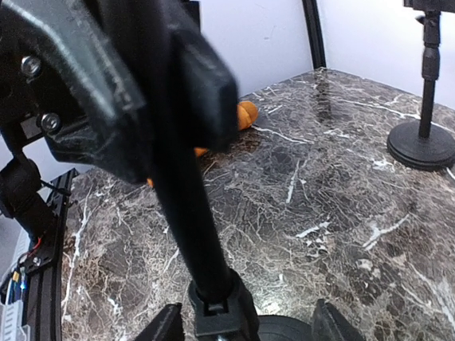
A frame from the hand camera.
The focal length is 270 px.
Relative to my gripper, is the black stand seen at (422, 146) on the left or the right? right
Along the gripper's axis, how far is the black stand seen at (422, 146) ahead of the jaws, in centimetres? 24.5 centimeters
